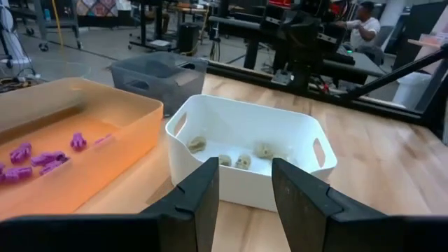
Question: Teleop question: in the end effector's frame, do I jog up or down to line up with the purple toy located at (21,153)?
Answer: Down.

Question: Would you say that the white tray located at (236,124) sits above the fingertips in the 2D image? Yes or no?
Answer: Yes.

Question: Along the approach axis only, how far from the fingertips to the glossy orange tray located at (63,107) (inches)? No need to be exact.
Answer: ~11 inches.

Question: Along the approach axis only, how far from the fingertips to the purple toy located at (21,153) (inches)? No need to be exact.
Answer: ~6 inches.

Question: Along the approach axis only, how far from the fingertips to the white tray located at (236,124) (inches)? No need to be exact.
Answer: ~10 inches.

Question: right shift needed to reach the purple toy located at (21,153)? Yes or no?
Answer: No.

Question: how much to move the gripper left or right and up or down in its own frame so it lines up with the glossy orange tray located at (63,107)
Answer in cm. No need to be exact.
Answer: 29 centimeters to the left and 4 centimeters down.

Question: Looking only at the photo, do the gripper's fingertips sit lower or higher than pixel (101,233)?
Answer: Higher.

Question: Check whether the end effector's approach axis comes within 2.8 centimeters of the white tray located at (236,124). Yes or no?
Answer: No.

